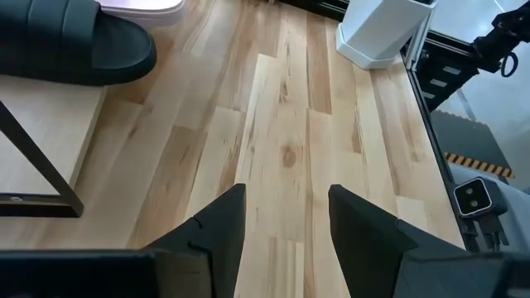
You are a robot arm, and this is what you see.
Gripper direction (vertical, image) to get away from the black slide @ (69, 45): down.
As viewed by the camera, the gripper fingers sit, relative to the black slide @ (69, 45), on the right.
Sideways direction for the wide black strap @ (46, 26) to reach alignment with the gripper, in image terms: right.
